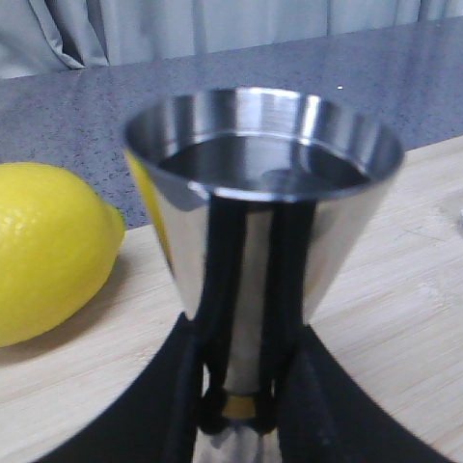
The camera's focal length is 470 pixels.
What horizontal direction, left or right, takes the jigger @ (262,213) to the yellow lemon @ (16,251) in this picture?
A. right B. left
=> B.
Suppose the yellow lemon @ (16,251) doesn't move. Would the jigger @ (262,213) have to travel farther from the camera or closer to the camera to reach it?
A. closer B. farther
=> B.
